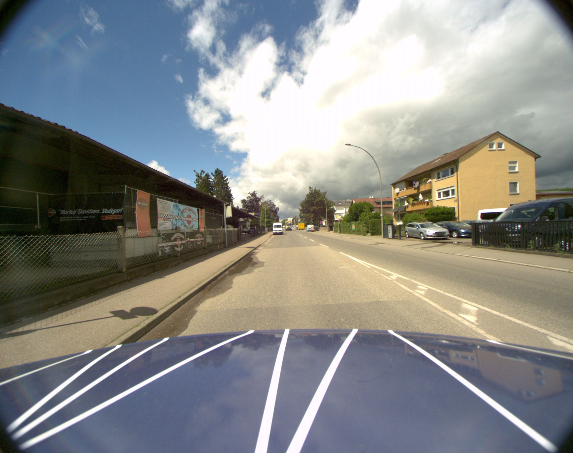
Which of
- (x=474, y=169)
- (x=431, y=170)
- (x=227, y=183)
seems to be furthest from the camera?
(x=227, y=183)

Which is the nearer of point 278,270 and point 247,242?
point 278,270

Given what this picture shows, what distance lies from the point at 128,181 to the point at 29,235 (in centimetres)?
725

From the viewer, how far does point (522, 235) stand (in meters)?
8.92

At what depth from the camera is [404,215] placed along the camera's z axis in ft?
128

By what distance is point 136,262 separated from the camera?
7519 millimetres

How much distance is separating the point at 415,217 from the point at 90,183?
35134 mm

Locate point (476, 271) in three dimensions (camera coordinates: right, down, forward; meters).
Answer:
(6.36, 1.44, 6.77)

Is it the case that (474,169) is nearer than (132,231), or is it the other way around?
(132,231)

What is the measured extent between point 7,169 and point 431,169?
1500 inches

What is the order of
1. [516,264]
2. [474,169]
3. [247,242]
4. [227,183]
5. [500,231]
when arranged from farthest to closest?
1. [227,183]
2. [474,169]
3. [247,242]
4. [500,231]
5. [516,264]

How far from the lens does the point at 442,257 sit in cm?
959

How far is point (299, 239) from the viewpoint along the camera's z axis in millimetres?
25293

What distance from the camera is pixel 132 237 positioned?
738cm

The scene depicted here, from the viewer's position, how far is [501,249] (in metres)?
9.74

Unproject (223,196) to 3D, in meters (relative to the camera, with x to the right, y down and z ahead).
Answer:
(-22.57, -11.39, 70.87)

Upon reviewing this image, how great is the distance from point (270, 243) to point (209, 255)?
1065 centimetres

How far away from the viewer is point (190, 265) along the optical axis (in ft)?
28.5

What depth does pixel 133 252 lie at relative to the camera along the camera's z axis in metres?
7.38

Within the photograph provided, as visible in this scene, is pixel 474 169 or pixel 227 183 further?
pixel 227 183

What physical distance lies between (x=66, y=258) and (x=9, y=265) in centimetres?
226

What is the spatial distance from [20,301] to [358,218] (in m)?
29.2

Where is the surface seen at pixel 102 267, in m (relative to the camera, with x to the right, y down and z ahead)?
(-6.29, 1.32, 6.83)
